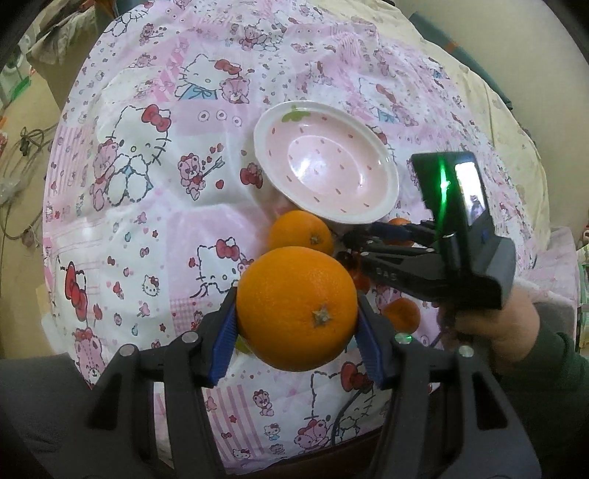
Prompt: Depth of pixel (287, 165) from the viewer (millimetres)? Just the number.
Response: 265

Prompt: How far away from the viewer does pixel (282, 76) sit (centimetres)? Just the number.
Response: 29.6

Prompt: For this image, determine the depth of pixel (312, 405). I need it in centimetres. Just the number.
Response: 17.3

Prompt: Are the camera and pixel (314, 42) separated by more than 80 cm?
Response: No.

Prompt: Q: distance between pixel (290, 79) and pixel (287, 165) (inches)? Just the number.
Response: 6.6

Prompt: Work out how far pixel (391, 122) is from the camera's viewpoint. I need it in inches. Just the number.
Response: 14.1

